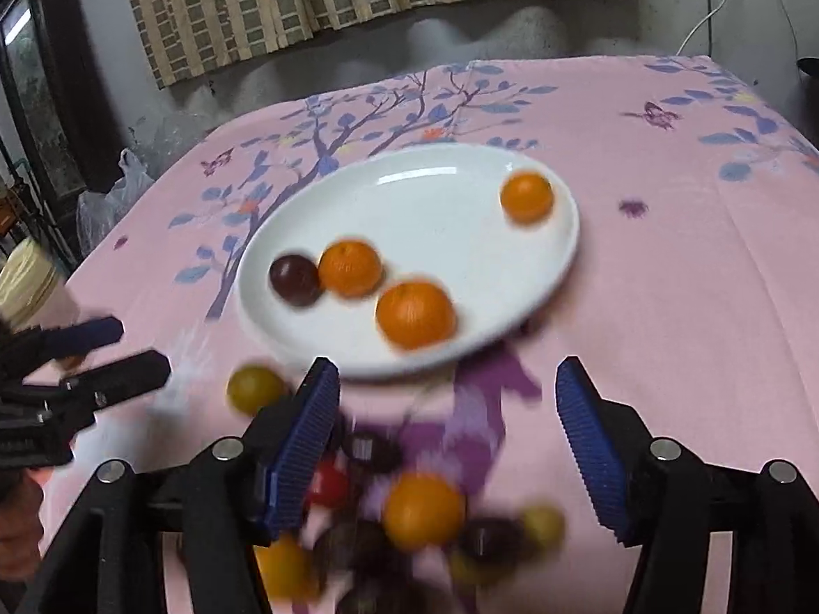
If the image were rotated a full 360 degrees, which side would the pink cloth located at 734,296 be on, right or left? Return JSON.
Answer:
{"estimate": "right"}
Would pulling the pink cloth located at 734,296 to the left bring it closer to the centre of the photo? Return JSON.
Answer:
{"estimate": "yes"}
